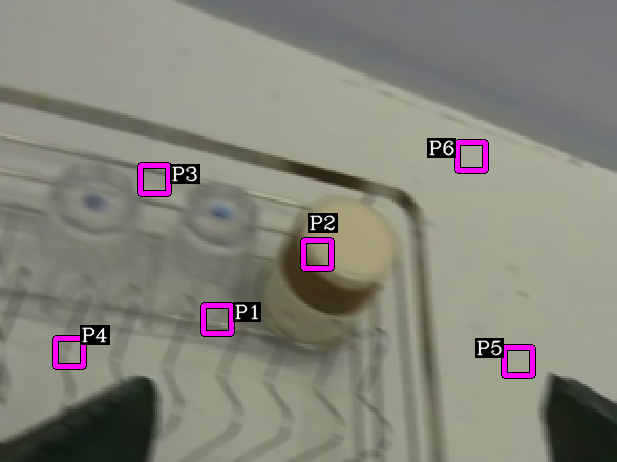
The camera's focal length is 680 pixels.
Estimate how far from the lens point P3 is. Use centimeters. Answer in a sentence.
Its depth is about 54.4 centimeters.
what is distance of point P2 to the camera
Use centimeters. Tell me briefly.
Roughly 41.7 centimeters.
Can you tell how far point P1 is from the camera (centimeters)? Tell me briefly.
About 49.2 centimeters from the camera.
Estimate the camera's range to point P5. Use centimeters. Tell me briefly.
56.7 centimeters, roughly.
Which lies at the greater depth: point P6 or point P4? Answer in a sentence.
I think point P6.
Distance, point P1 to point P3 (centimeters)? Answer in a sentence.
It's about 12.6 centimeters.
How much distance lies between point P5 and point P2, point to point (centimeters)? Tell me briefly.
About 25.0 centimeters apart.
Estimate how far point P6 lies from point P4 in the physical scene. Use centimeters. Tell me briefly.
Roughly 43.1 centimeters in a straight line.
